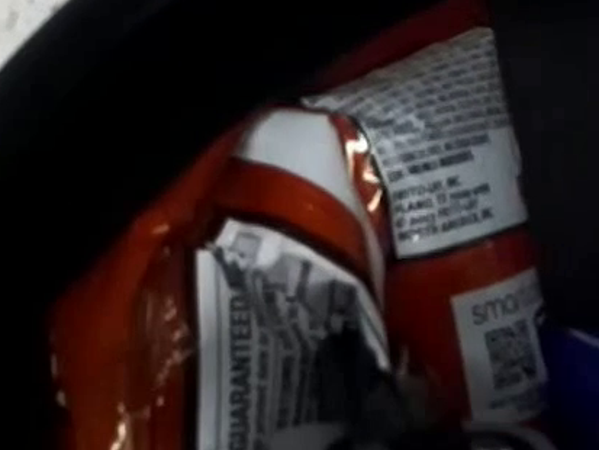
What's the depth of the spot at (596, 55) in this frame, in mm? 214 mm
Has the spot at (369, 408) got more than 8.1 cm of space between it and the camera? yes
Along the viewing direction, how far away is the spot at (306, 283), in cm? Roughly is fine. 16 cm
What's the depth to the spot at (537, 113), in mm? 213 mm
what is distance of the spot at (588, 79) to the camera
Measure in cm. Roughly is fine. 21 cm
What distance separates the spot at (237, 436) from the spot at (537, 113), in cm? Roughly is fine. 9 cm
